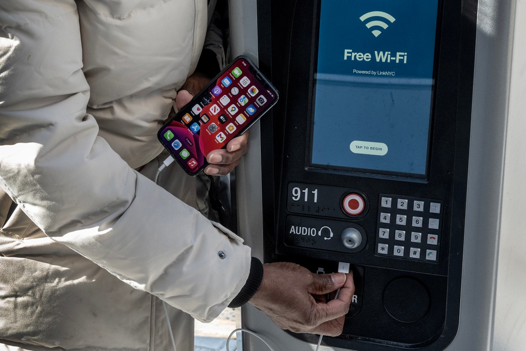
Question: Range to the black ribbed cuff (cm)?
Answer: 92.7 cm

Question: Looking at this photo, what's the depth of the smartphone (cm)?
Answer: 97.3 cm

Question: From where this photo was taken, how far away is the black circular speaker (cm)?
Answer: 95.7 cm

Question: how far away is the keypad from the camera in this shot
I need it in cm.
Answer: 92.3 cm

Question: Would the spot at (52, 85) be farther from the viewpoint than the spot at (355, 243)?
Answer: no

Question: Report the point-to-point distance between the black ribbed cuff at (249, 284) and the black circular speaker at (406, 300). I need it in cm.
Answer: 20.9 cm

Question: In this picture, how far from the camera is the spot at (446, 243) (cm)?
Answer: 91.2 cm

